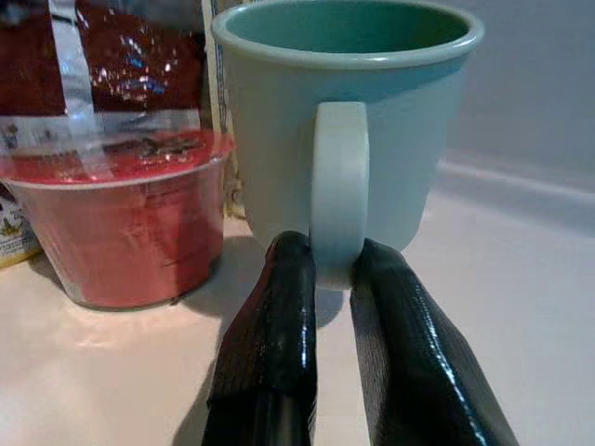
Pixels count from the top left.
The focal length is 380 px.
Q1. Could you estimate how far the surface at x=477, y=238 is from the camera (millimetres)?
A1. 302 millimetres

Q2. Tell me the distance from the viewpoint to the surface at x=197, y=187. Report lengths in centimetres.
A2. 21.1 centimetres

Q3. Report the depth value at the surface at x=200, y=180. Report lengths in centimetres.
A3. 21.1 centimetres

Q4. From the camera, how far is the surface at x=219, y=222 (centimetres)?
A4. 24.8 centimetres

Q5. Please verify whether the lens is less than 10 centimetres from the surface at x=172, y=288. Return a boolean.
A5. false

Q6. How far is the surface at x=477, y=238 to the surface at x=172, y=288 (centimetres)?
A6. 23.3 centimetres

